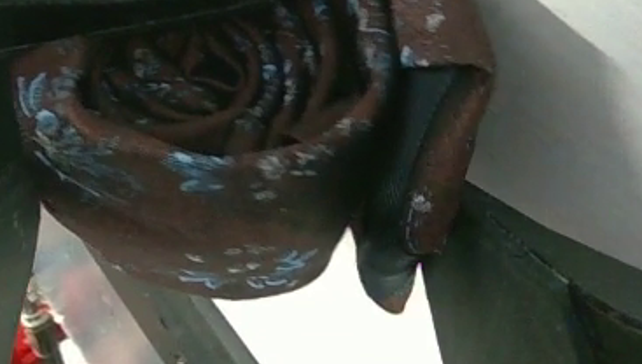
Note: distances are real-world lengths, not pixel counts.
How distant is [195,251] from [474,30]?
2.28 inches

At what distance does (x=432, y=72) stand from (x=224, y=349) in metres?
0.272

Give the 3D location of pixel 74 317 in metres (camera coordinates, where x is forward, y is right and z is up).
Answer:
(0.809, -0.265, -0.144)

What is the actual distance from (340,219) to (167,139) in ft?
0.106

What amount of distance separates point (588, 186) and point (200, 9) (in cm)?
7.2

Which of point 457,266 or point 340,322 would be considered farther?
point 340,322

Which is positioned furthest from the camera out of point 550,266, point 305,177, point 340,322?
point 340,322

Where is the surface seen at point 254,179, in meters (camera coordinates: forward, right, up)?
(0.117, -0.010, 0.001)

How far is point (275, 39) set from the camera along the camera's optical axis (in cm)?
13.6

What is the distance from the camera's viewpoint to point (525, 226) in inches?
4.52

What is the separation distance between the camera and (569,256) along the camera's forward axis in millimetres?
103

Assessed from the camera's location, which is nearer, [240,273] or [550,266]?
[550,266]

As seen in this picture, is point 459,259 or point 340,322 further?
point 340,322

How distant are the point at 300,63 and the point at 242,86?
1.1 cm

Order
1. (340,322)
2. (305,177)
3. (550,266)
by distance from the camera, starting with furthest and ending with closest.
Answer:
(340,322) → (305,177) → (550,266)

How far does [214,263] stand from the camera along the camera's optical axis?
13.1 centimetres

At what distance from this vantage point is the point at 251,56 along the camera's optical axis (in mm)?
133

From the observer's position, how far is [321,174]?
12.1 centimetres

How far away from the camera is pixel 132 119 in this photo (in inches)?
5.03

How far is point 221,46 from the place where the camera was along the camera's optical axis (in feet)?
0.445

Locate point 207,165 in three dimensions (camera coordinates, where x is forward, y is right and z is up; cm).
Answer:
(11.6, -1.8, 0.3)

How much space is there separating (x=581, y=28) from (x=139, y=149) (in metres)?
0.069

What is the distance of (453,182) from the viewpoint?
0.124m
